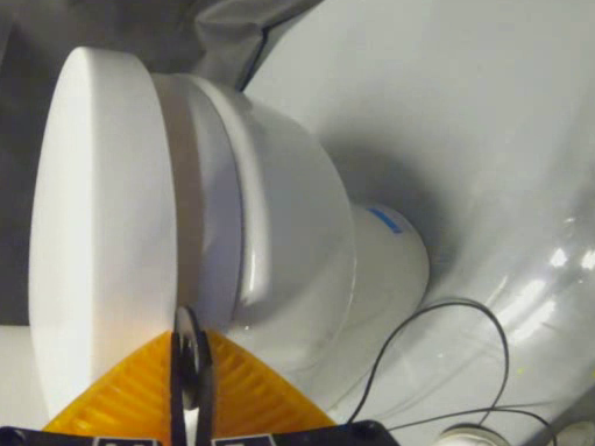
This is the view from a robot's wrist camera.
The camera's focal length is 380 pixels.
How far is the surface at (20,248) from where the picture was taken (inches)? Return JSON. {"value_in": 32.8}
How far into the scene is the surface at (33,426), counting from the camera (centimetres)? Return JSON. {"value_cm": 31.7}
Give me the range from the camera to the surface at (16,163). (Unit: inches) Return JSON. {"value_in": 28.4}
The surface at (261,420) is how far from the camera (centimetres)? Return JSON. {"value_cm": 8.9}
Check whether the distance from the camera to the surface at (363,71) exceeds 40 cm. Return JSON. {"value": true}
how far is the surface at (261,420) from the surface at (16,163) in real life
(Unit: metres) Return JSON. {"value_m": 0.952}
